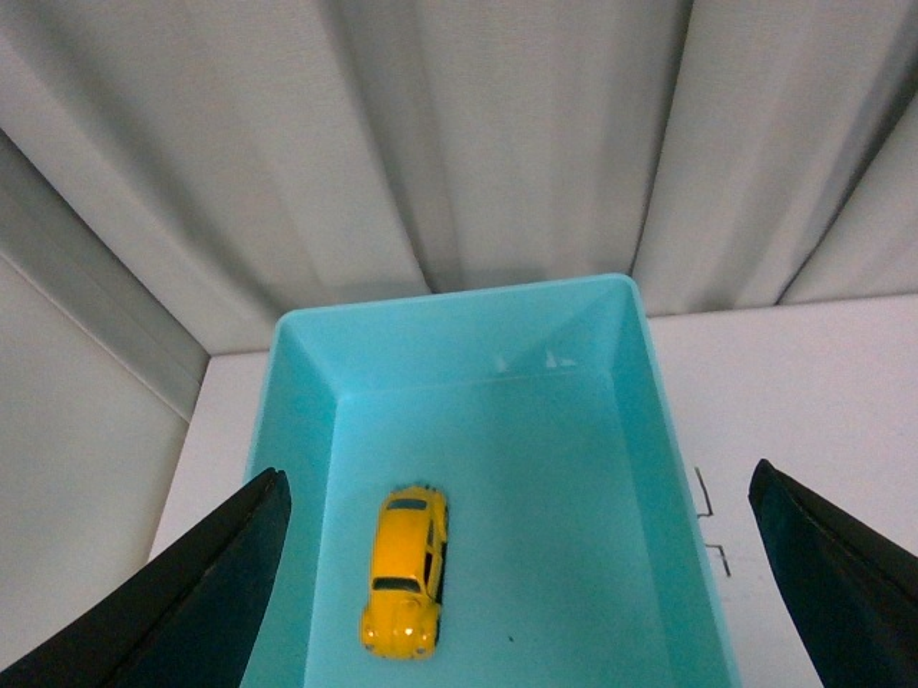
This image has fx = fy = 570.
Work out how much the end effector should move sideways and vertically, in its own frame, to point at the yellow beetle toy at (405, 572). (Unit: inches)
left by 1.6 in, then down by 8.2 in
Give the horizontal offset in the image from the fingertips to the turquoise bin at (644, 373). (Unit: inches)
right by 4.1 in
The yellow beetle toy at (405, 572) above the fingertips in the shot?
no
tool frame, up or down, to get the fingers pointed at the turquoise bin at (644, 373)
down
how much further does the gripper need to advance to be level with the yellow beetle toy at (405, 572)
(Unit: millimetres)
147 mm
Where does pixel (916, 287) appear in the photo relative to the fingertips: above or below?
above
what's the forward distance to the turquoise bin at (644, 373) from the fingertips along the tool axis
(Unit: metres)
0.214 m
